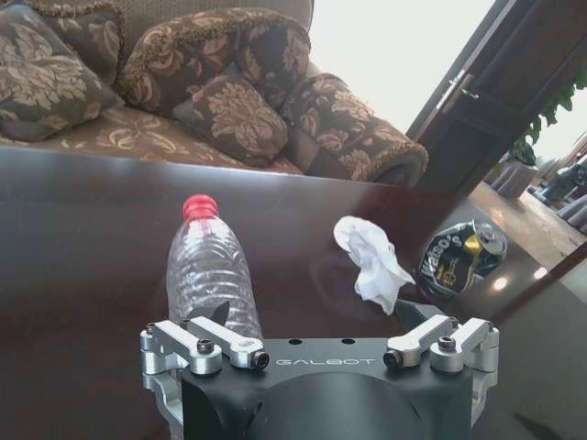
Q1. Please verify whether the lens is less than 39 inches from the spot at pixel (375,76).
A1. no

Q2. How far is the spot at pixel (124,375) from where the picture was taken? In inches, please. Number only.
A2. 9.3

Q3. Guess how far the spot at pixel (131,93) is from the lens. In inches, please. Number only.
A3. 48.8

